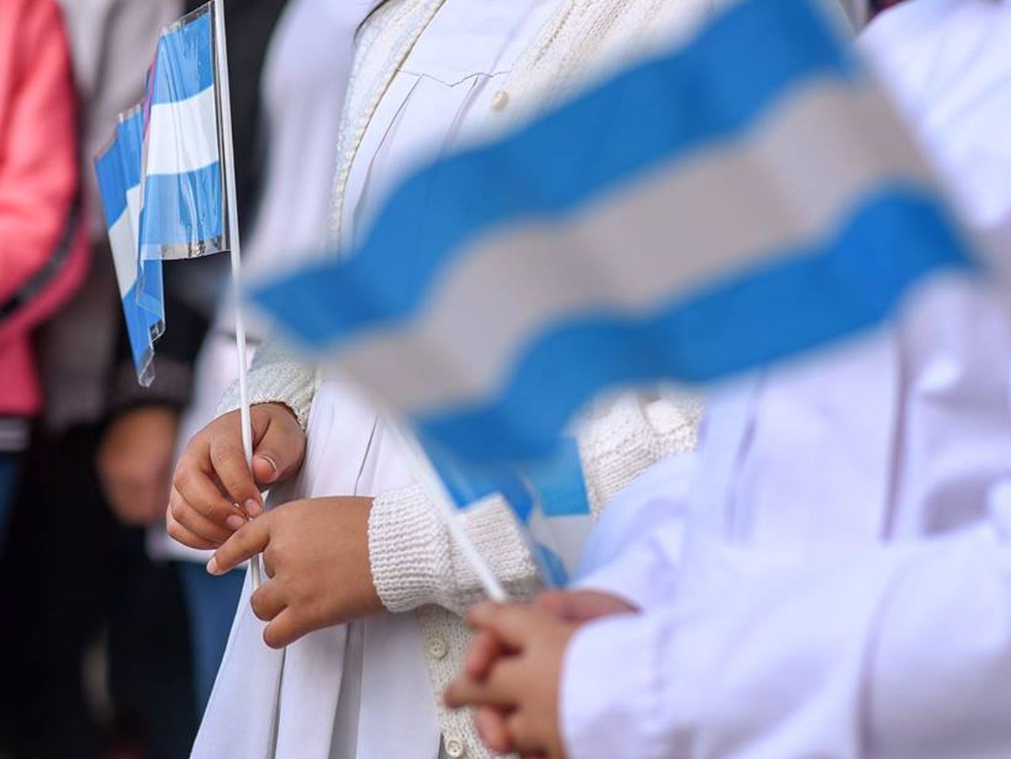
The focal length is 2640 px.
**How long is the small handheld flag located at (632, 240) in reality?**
About 20.2 cm.

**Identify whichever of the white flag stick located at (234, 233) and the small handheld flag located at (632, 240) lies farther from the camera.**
The white flag stick.

